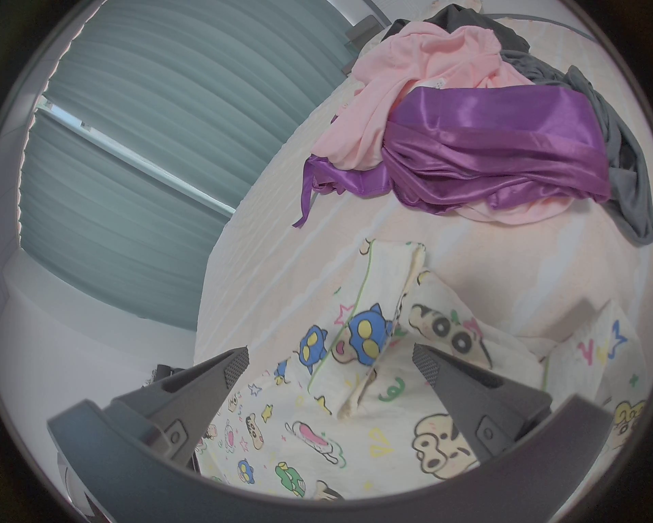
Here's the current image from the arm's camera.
The range from the camera to pixel (271, 261) is 323 mm.
Of pixel (413, 309) and pixel (228, 358), the one nearer the lens is pixel (228, 358).
Along the camera's viewing axis, pixel (170, 248) is 1213 mm out.
Pixel (429, 129) sits 98 mm from the camera.
From where the picture was taken, pixel (248, 168) is about 1127 mm away.
Taking depth into account, pixel (429, 129) and pixel (413, 309) are 129 mm apart.
As the crow flies, pixel (358, 191) to pixel (271, 261) is 204 mm.
